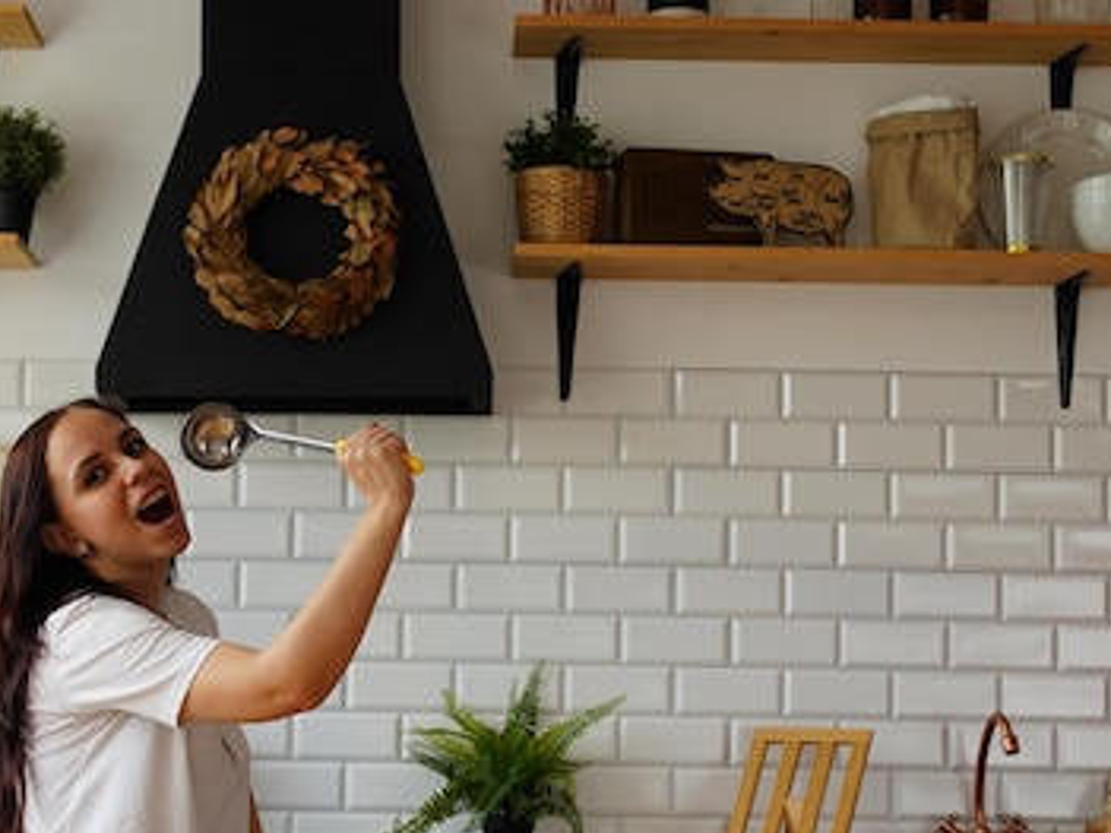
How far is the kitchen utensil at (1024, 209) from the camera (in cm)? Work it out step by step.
Opposite edges: (1023, 152), (1029, 252)
Actual size ≈ 18.8 cm
Size in the image = √((1029 − 1023)² + (252 − 152)²) = 100 px
Focal length ≈ 2520 px
Depth = focal length × actual size ÷ size in the image = 2520 × 18.8 ÷ 100 = 473.8 cm
